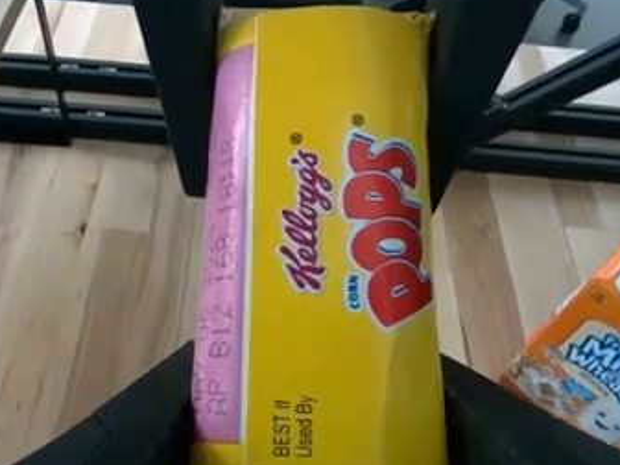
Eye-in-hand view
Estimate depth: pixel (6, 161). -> 448 millimeters
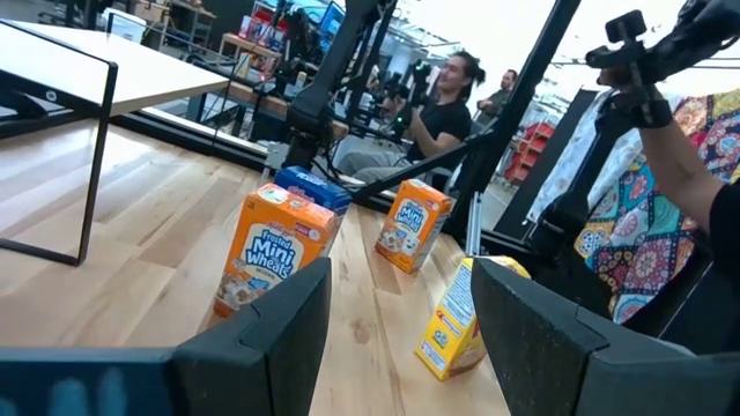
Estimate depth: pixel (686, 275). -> 1857 millimeters
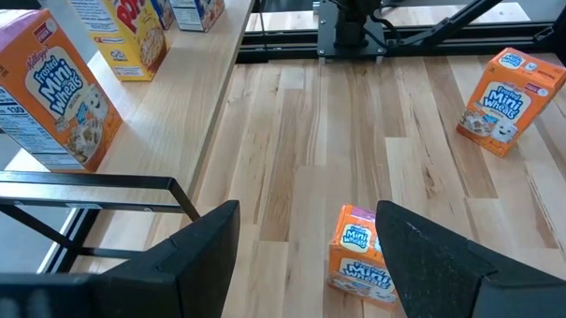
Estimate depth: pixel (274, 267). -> 359 millimeters
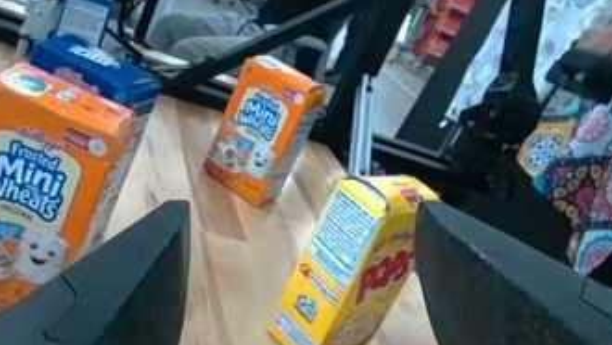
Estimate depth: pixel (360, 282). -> 374 millimeters
